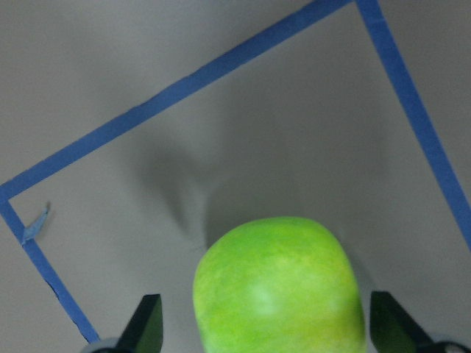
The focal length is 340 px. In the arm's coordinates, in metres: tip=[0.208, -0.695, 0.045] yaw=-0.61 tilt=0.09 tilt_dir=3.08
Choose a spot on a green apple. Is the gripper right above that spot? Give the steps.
Green apple: pixel (275, 287)
Spot straight below the gripper: (263, 300)
Error right in the image: about 0.005 m
Error up in the image: about 0.012 m
Image right, in the arm's axes = (cos(yaw), sin(yaw)) = (cos(-0.61), sin(-0.61)) = (0.820, -0.573)
Image up, in the arm's axes = (-sin(yaw), cos(yaw)) = (0.573, 0.820)
Move = error right * image right + error up * image up = 0.005 * (0.820, -0.573) + 0.012 * (0.573, 0.820) = (0.011, 0.007) m
Target = tip + move = (0.208, -0.695) + (0.011, 0.007) = (0.219, -0.688) m
Distance to move = sqrt(0.011^2 + 0.007^2) = 0.013 m
Lined up (within 0.02 m)? 0.013 < 0.02, so yes
